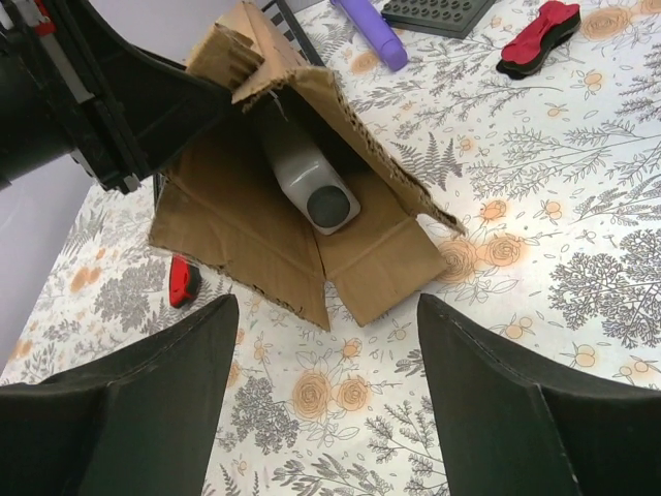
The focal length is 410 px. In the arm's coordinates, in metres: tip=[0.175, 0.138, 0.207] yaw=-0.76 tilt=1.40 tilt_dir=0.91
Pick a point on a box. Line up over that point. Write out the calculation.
Box: at (225, 216)
Going straight down, the gripper lands at: (464, 390)
Error right in the picture ≈ -0.111 m
Error up in the picture ≈ 0.104 m
Picture right, in the arm's axes = (cos(yaw), sin(yaw)) = (cos(-0.76), sin(-0.76)) = (0.725, -0.689)
Picture up, in the arm's axes = (-sin(yaw), cos(yaw)) = (0.689, 0.725)
Move = error right * picture right + error up * picture up = -0.111 * (0.725, -0.689) + 0.104 * (0.689, 0.725) = (-0.009, 0.152) m
New position = tip + move = (0.175, 0.138) + (-0.009, 0.152) = (0.166, 0.290) m
Distance to move = sqrt((-0.009)^2 + 0.152^2) = 0.152 m
Lined up before moving (within 0.02 m)? 0.152 >= 0.02, so no
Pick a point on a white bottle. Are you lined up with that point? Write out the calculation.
White bottle: at (311, 183)
Going straight down, the gripper lands at: (464, 390)
Error right in the picture ≈ -0.077 m
Error up in the picture ≈ 0.157 m
Picture right, in the arm's axes = (cos(yaw), sin(yaw)) = (cos(-0.76), sin(-0.76)) = (0.725, -0.689)
Picture up, in the arm's axes = (-sin(yaw), cos(yaw)) = (0.689, 0.725)
Move = error right * picture right + error up * picture up = -0.077 * (0.725, -0.689) + 0.157 * (0.689, 0.725) = (0.052, 0.167) m
New position = tip + move = (0.175, 0.138) + (0.052, 0.167) = (0.227, 0.305) m
Distance to move = sqrt(0.052^2 + 0.167^2) = 0.175 m
Lined up (within 0.02 m)? 0.175 >= 0.02, so no
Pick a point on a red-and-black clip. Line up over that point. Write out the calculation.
Red-and-black clip: at (524, 56)
Going straight down, the gripper lands at: (464, 390)
Error right in the picture ≈ 0.106 m
Error up in the picture ≈ 0.288 m
Picture right, in the arm's axes = (cos(yaw), sin(yaw)) = (cos(-0.76), sin(-0.76)) = (0.725, -0.689)
Picture up, in the arm's axes = (-sin(yaw), cos(yaw)) = (0.689, 0.725)
Move = error right * picture right + error up * picture up = 0.106 * (0.725, -0.689) + 0.288 * (0.689, 0.725) = (0.275, 0.136) m
New position = tip + move = (0.175, 0.138) + (0.275, 0.136) = (0.450, 0.274) m
Distance to move = sqrt(0.275^2 + 0.136^2) = 0.307 m
Lined up before moving (within 0.02 m)? 0.307 >= 0.02, so no
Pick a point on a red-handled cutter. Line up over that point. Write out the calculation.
Red-handled cutter: at (184, 274)
Going straight down, the gripper lands at: (464, 390)
Error right in the picture ≈ -0.305 m
Error up in the picture ≈ 0.158 m
Picture right, in the arm's axes = (cos(yaw), sin(yaw)) = (cos(-0.76), sin(-0.76)) = (0.725, -0.689)
Picture up, in the arm's axes = (-sin(yaw), cos(yaw)) = (0.689, 0.725)
Move = error right * picture right + error up * picture up = -0.305 * (0.725, -0.689) + 0.158 * (0.689, 0.725) = (-0.112, 0.325) m
New position = tip + move = (0.175, 0.138) + (-0.112, 0.325) = (0.063, 0.463) m
Distance to move = sqrt((-0.112)^2 + 0.325^2) = 0.344 m
Lined up before moving (within 0.02 m)? 0.344 >= 0.02, so no
